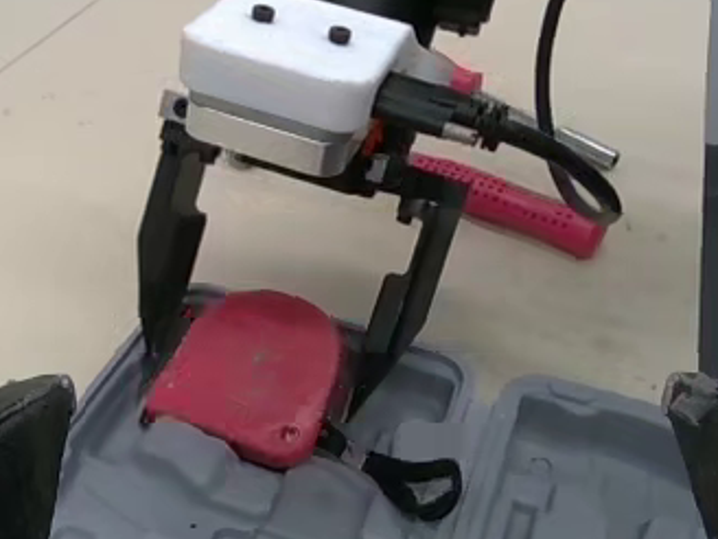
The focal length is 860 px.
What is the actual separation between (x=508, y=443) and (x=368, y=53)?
13.1 cm

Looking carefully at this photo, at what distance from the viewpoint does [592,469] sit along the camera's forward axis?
284 mm

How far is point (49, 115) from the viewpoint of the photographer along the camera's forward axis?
462 millimetres

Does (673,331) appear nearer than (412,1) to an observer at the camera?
No

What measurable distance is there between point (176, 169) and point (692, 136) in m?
0.309

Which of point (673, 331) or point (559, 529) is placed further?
point (673, 331)

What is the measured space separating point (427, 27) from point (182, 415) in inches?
5.57

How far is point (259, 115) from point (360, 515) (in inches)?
4.94

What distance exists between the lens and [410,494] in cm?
25.5

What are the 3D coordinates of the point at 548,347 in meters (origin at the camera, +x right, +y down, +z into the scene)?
(0.074, 0.031, 0.338)

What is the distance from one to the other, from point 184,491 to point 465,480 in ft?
0.281

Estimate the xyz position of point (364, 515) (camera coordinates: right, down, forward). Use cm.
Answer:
(0.2, 7.6, 25.9)

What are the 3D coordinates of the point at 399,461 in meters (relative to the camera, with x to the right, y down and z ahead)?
(0.013, 0.060, 0.265)

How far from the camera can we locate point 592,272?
0.376 m

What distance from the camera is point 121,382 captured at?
0.942 ft

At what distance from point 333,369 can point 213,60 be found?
115mm

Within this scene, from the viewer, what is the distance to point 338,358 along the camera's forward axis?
0.285 metres

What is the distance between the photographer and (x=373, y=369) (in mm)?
287

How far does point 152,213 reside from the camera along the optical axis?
0.278m

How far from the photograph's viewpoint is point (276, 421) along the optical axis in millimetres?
268
